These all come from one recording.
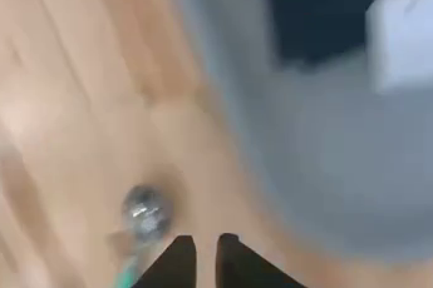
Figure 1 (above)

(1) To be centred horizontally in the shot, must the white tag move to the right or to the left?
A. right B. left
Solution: B.
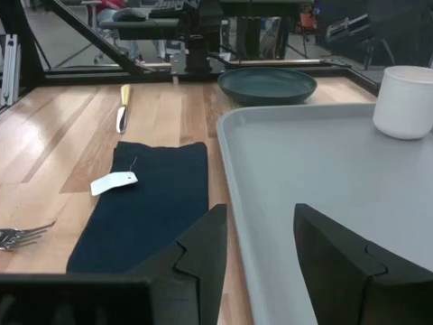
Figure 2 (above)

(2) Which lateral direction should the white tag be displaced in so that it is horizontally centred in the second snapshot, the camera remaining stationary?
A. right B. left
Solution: A.
